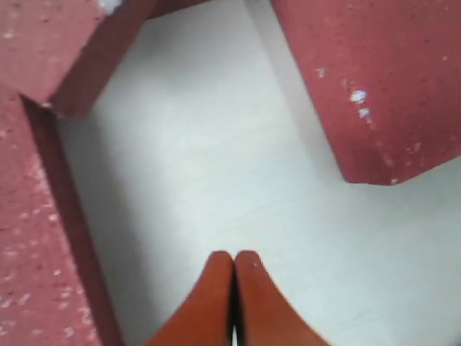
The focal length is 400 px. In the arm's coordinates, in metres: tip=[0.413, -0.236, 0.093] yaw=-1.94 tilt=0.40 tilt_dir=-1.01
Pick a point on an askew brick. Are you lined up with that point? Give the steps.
Askew brick: at (46, 331)
Spot straight below the gripper: (187, 227)
Error right in the picture ≈ -0.062 m
Error up in the picture ≈ -0.030 m
Picture right, in the arm's axes = (cos(yaw), sin(yaw)) = (cos(-1.94), sin(-1.94)) = (-0.361, -0.933)
Picture up, in the arm's axes = (-sin(yaw), cos(yaw)) = (0.933, -0.361)
Move = error right * picture right + error up * picture up = -0.062 * (-0.361, -0.933) + (-0.030) * (0.933, -0.361) = (-0.006, 0.069) m
Goal = tip + move = (0.413, -0.236) + (-0.006, 0.069) = (0.407, -0.167) m
Distance to move = sqrt((-0.006)^2 + 0.069^2) = 0.069 m
Lined up (within 0.02 m)? 0.069 >= 0.02, so no
